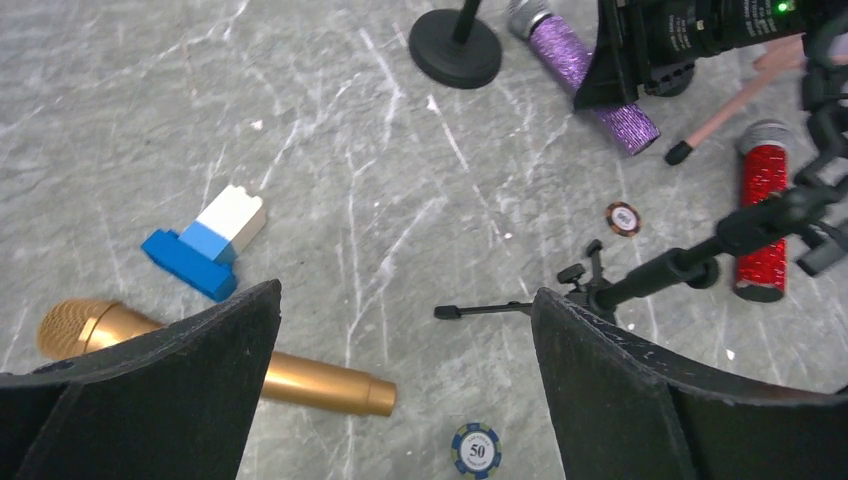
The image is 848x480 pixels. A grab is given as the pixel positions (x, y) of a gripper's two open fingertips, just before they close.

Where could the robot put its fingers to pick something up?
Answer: [[730, 75], [770, 105]]

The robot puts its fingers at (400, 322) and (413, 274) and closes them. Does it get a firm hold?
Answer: No

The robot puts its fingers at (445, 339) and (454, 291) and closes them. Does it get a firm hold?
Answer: Yes

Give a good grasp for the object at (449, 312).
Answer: [[452, 333], [454, 299]]

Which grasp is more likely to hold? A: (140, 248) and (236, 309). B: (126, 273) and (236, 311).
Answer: A

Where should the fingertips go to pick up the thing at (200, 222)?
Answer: [[193, 207], [268, 256]]

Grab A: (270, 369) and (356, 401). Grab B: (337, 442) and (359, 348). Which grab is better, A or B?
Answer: B

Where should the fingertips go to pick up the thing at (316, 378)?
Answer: [[326, 427], [343, 354]]

